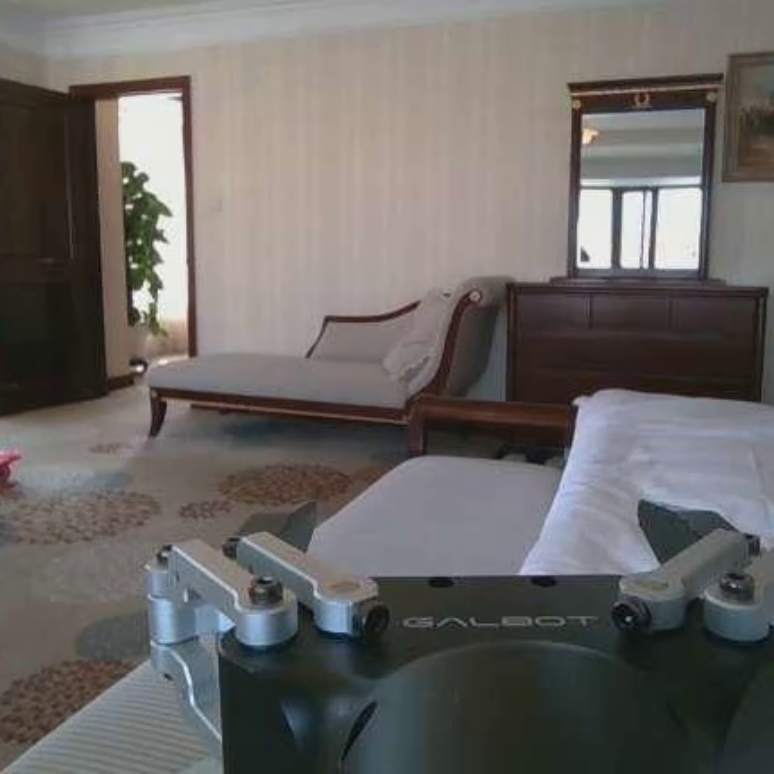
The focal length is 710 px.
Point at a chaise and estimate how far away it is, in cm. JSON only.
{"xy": [368, 366], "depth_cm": 374.6}
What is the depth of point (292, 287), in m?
4.27
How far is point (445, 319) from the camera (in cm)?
322.3
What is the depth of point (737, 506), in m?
0.99
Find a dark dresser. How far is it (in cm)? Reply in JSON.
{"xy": [583, 335], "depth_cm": 329.0}
